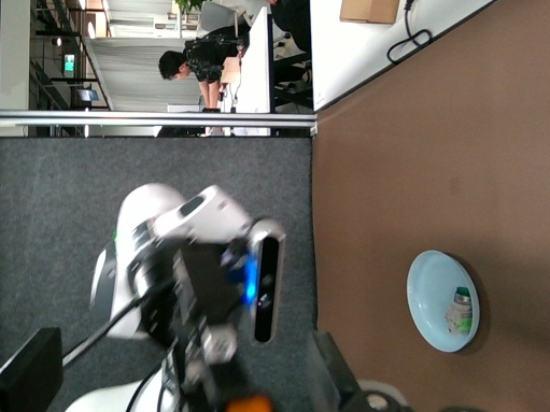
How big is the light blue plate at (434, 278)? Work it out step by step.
Physical size ≈ 17.7 cm
Edges: (427, 252), (459, 349)
Size in the image = sqrt((459 - 427)^2 + (349 - 252)^2) = 102 px
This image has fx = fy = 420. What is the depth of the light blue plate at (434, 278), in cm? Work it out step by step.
Distance from the camera = focal length * physical size / size in the image = 420 * 17.7 / 102 = 72.9 cm
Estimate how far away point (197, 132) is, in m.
1.462
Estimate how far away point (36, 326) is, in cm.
133.1
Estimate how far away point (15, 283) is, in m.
1.336
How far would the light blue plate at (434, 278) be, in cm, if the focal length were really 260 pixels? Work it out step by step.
Distance from the camera = focal length * physical size / size in the image = 260 * 17.7 / 102 = 45.1 cm
